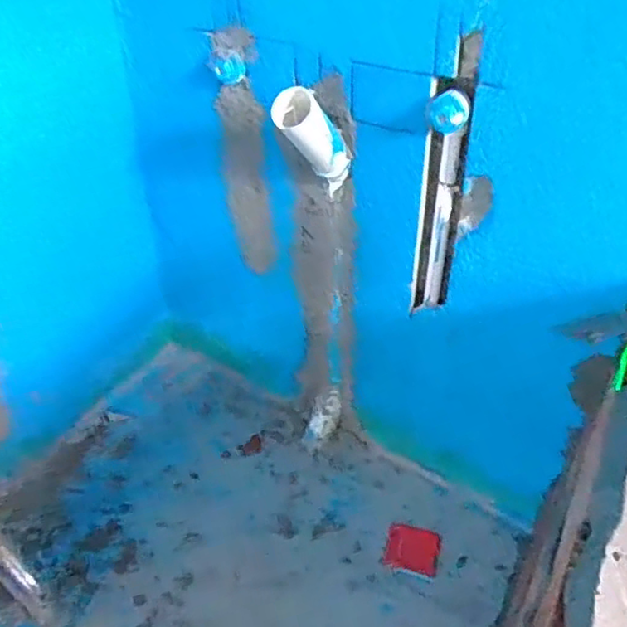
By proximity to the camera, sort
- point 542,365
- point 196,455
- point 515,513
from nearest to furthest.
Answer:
point 542,365 < point 515,513 < point 196,455

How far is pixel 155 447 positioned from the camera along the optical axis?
1.055m

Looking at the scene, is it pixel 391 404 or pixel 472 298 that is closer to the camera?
pixel 472 298

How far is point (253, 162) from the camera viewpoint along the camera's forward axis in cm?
86.9

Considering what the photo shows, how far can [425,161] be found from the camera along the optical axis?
72.5cm

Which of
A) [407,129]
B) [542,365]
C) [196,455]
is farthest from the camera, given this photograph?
[196,455]

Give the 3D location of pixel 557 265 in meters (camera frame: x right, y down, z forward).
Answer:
(0.287, -0.056, 0.721)

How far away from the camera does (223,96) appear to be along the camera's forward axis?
2.685 ft

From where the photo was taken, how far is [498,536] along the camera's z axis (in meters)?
0.931

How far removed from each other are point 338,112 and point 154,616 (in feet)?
2.331

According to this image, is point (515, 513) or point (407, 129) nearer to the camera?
point (407, 129)

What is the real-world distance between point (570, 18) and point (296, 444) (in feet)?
2.447

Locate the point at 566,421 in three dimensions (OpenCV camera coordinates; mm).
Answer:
(344, 147, 831)

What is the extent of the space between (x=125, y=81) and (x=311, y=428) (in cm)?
62.3

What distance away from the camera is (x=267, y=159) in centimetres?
84.5

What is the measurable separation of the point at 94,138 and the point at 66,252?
7.20 inches

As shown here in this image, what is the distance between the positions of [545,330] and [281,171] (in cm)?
40.8

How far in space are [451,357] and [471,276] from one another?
14.7 cm

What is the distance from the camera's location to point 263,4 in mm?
727

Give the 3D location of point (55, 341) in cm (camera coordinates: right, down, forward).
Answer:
(-42.0, 4.5, 99.5)

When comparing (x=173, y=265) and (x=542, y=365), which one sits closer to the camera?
(x=542, y=365)

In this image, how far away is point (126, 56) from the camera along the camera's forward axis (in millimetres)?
875

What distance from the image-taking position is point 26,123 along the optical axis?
2.700ft
